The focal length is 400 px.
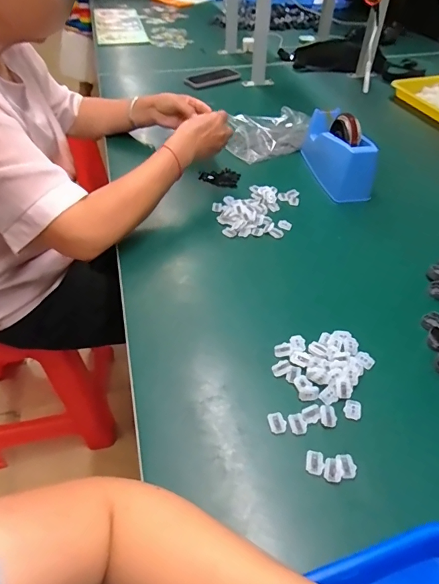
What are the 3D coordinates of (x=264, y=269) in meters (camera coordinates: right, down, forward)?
(0.096, -0.047, 0.846)

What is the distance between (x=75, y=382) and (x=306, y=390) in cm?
74.0

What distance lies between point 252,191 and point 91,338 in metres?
0.43

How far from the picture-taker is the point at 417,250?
773 mm

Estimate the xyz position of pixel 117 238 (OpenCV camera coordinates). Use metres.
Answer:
(-0.148, -0.079, 0.583)

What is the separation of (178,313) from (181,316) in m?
0.01

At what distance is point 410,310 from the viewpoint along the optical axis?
29.96 inches

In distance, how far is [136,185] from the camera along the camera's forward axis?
1.857 feet

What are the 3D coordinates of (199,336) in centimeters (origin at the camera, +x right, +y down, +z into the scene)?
(-4.1, 9.4, 84.0)

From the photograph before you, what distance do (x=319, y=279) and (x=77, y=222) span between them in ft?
1.66

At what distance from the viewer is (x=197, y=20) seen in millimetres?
1522

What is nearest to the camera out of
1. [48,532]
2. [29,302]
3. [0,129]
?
[48,532]

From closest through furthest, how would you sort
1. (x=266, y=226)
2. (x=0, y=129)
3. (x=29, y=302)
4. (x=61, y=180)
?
(x=0, y=129), (x=61, y=180), (x=266, y=226), (x=29, y=302)

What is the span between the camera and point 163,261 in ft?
2.50

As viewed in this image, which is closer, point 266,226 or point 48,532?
point 48,532

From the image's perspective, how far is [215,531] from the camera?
28.5 centimetres

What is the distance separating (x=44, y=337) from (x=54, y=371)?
0.24 meters

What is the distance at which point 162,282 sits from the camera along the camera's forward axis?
0.79m

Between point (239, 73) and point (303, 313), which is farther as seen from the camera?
point (239, 73)

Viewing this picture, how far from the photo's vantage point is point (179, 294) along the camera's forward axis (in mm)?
811

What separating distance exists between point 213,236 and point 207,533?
58.1 centimetres

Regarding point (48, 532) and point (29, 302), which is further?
point (29, 302)

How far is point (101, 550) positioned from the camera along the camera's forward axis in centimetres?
27.3
